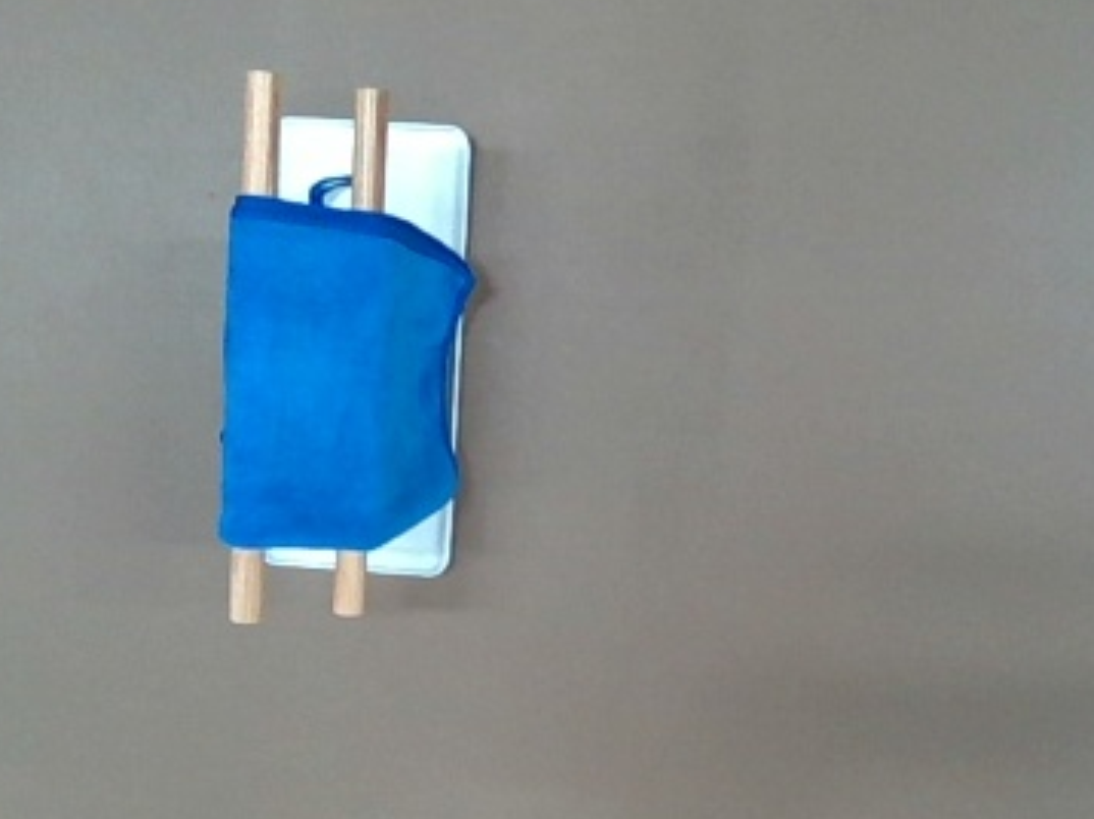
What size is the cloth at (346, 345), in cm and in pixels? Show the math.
Physical span ~ 15.2 cm
Edges: (336, 549), (353, 210)
Apparent span = sqrt((353 - 336)**2 + (549 - 210)**2) = 339 px
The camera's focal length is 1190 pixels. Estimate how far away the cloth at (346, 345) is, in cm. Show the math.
Depth = focal length * physical span / apparent span = 1190 * 15.2 / 339 = 53.4 cm
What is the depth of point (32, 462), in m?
0.661
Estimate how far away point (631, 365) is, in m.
0.641
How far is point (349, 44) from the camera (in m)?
0.625
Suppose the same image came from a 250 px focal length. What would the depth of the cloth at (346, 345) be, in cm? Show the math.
Depth = focal length * physical span / apparent span = 250 * 15.2 / 339 = 11.2 cm
